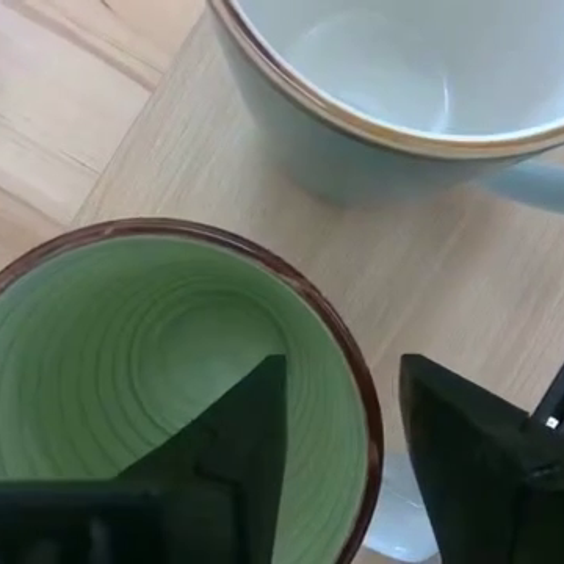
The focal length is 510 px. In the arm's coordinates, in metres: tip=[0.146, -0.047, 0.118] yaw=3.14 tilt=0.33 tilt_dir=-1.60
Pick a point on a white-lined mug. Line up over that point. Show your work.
White-lined mug: at (450, 79)
Where the gripper would land: (314, 317)
Offset right in the image ≈ 0.051 m
Offset up in the image ≈ 0.096 m
Image right, in the arm's axes = (cos(yaw), sin(yaw)) = (cos(3.14), sin(3.14)) = (-1.000, 0.002)
Image up, in the arm's axes = (-sin(yaw), cos(yaw)) = (-0.002, -1.000)
Move = offset right · image right + offset up · image up = 0.051 · (-1.000, 0.002) + 0.096 · (-0.002, -1.000) = (-0.051, -0.096) m
Goal = tip + move = (0.146, -0.047) + (-0.051, -0.096) = (0.095, -0.143) m
Length of the move = √((-0.051)² + (-0.096)²) = 0.109 m
Lined up before the move (within 0.02 m)? 0.109 ≥ 0.02, so no
